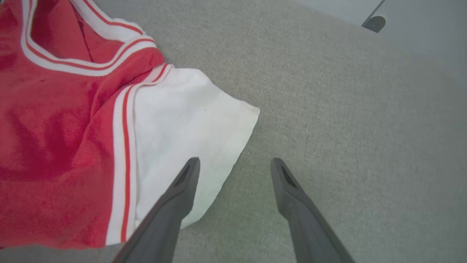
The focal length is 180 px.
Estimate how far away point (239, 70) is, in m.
0.201
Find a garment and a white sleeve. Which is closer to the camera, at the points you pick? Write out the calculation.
Garment: pixel (95, 96), depth: about 14.7 cm
White sleeve: pixel (193, 122), depth: about 16.9 cm
Comparison: 14.7 < 16.9
Closer: garment
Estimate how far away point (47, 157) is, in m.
0.128
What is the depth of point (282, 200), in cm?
8.6
